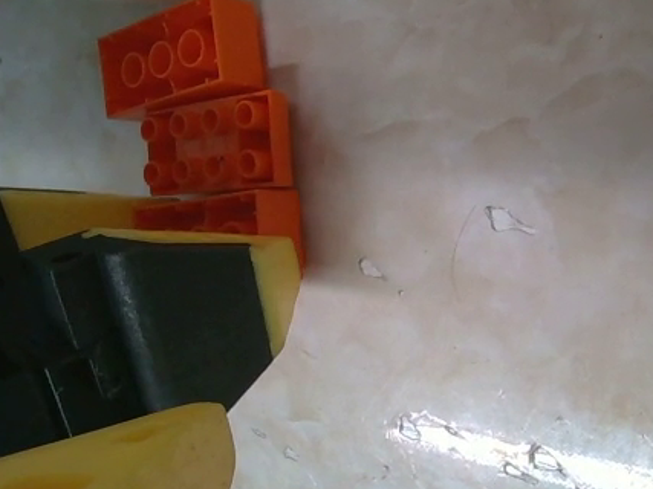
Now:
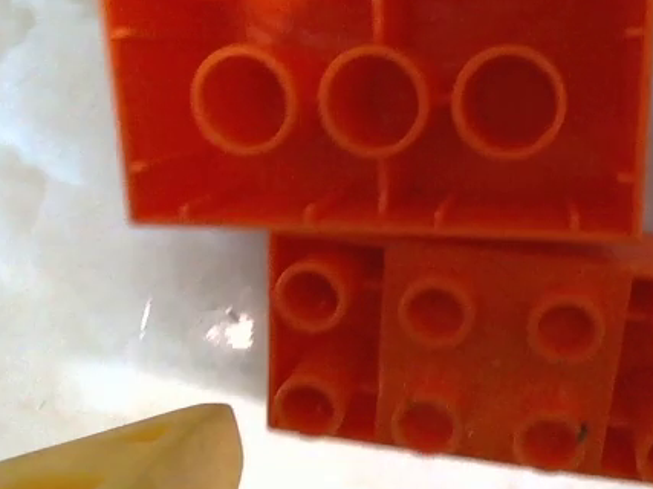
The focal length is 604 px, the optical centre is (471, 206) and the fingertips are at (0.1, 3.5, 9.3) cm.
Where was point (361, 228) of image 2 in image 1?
[158, 100]
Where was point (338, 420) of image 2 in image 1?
[160, 176]
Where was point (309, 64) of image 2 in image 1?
[147, 53]
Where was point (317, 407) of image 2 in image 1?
[153, 171]
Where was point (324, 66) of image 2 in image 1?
[149, 52]
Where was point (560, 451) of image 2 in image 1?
[216, 168]
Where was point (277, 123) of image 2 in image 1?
[141, 74]
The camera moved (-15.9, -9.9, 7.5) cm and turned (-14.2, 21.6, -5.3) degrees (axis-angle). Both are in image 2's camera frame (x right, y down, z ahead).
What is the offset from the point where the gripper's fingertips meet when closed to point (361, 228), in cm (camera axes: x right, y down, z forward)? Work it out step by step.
Match in image 1: (158, 100)
Lens distortion: small
With the camera's turn undone = (158, 100) rotated by (14.2, -21.6, 5.3) degrees = (-262, -200)
Shift in x = -262 - 361 = -623 px
Pixels from centre = -262 - 471 = -733 px
Depth = (focal length · move right - pixels from centre · move ahead) / shift = (604 · (-15.9) - (-733) · 7.5) / (-623) = (-9603.6 - (-5497.5)) / (-623) = -4106.1 / (-623) = 6.6 cm
Right of the camera = (x - centre x) · depth / focal length = (361 - 471) · 6.6 / 604 = -1.2 cm
Down from the camera = (y - centre y) · depth / focal length = (228 - 206) · 6.6 / 604 = 0.2 cm
From the fingertips = (right, down, depth) - fingertips = (-1.2, 0.2, 6.6) - (0.1, 3.5, 9.3) = (-1.3, -3.3, -2.7) cm
Between the fingers? no
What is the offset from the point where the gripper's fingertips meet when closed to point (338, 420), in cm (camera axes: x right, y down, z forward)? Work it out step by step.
Match in image 1: (160, 176)
Lens distortion: small
With the camera's turn undone = (160, 176) rotated by (14.2, -21.6, 5.3) degrees = (-243, -77)
Shift in x = -243 - 338 = -581 px
Pixels from centre = -243 - 471 = -714 px
Depth = (focal length · move right - pixels from centre · move ahead) / shift = (604 · (-15.9) - (-714) · 7.5) / (-581) = (-9603.6 - (-5355)) / (-581) = -4248.6 / (-581) = 7.3 cm
Right of the camera = (x - centre x) · depth / focal length = (338 - 471) · 7.3 / 604 = -1.6 cm
Down from the camera = (y - centre y) · depth / focal length = (420 - 206) · 7.3 / 604 = 2.6 cm
From the fingertips = (right, down, depth) - fingertips = (-1.6, 2.6, 7.3) - (0.1, 3.5, 9.3) = (-1.7, -0.9, -2.0) cm
Between the fingers? maybe
